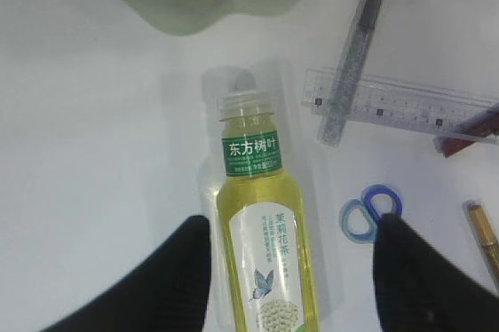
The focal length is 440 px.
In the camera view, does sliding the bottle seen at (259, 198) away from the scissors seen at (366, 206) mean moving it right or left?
left
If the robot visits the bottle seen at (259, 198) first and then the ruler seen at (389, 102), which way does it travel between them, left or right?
right
